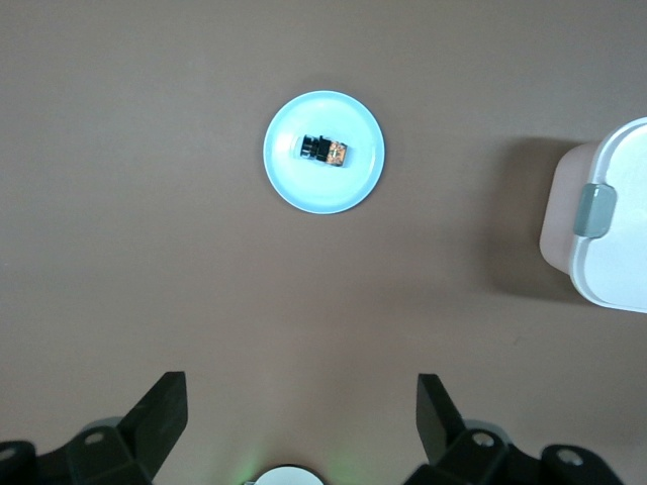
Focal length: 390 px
Q1. Which is farther from the spot the photo was taken from, the spot at pixel (280, 437) or the spot at pixel (242, 98)?
A1. The spot at pixel (280, 437).

Q2. Depth to the spot at pixel (518, 304), please.
A2. About 65.3 cm.

Q3. For this image, determine the depth of the spot at pixel (110, 56).
A3. About 59.6 cm.

